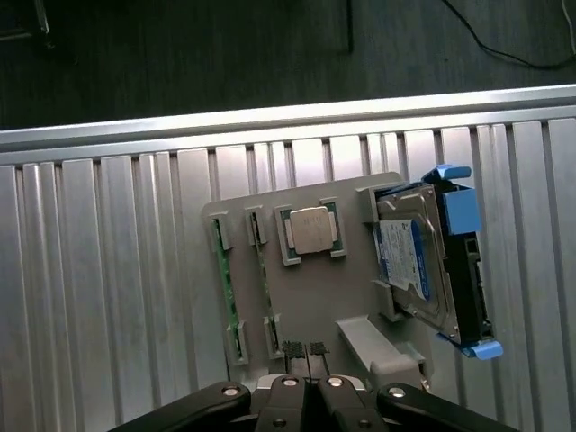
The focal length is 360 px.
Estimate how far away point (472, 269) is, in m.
0.217
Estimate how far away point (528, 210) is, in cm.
37.8
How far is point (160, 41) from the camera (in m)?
1.215
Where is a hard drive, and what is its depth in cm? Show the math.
Pixel: (425, 231)
Edge pixels: (421, 181), (439, 333)
Size in pixels = √((439 - 421)² + (333 - 181)²) = 153 px
Real size ≈ 10.4 cm
Depth = focal length × real size / size in pixels = 360 × 10.4 / 153 = 24.5 cm
